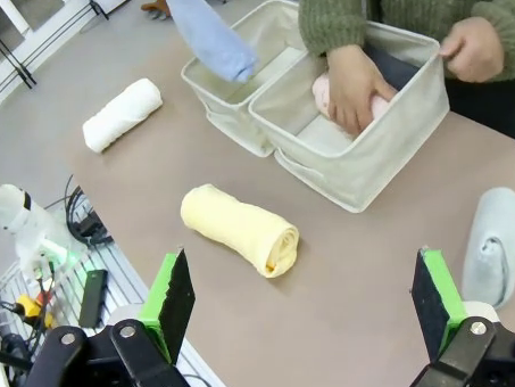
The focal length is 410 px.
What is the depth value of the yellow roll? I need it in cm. 57.7 cm.
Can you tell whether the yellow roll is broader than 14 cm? Nope.
